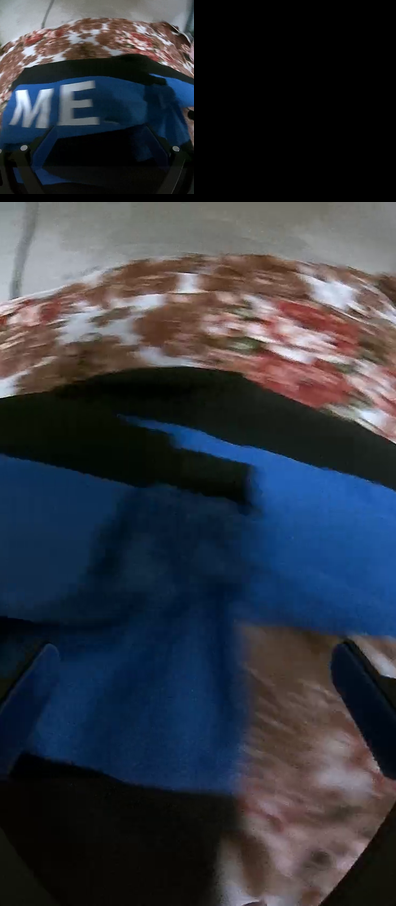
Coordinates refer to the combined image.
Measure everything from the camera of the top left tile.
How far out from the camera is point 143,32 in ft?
1.944

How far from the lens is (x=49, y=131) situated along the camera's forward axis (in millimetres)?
95

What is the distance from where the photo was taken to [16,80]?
0.277 metres

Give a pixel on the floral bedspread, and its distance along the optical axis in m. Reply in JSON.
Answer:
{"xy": [81, 40], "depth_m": 0.496}

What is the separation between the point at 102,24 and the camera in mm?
555

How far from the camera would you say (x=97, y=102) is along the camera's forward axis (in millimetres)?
217

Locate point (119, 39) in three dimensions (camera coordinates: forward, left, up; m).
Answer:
(0.519, -0.124, 0.324)

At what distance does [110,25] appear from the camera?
0.557 m

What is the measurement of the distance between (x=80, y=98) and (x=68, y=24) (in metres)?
0.605

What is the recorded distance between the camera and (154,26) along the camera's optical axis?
625mm

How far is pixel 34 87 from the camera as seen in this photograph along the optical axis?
0.240 m

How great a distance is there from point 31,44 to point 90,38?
0.346 meters

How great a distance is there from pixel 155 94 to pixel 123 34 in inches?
18.75

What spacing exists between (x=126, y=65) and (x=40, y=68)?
0.264 meters

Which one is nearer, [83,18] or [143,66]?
[143,66]

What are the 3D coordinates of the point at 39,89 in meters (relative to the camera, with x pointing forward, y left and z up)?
(0.237, 0.145, 0.018)

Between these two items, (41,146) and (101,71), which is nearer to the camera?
(41,146)

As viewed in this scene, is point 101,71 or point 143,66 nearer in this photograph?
point 101,71
